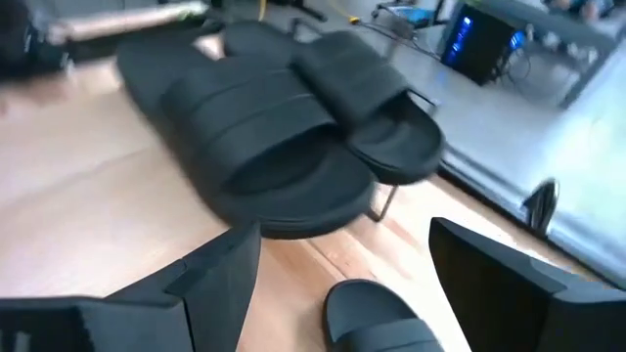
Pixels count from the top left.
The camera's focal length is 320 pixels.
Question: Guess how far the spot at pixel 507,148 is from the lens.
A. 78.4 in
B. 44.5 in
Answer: A

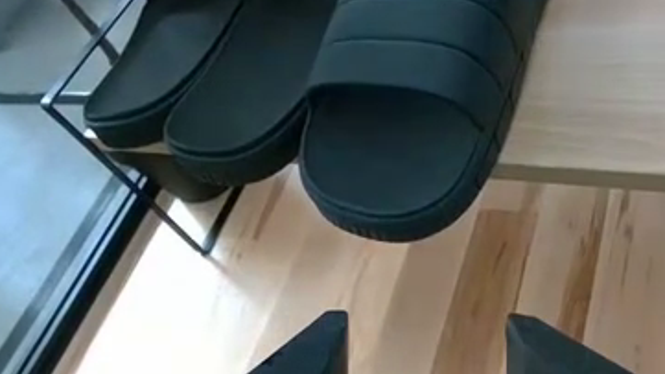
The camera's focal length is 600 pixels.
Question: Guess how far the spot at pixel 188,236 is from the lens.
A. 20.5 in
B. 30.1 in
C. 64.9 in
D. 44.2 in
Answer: A

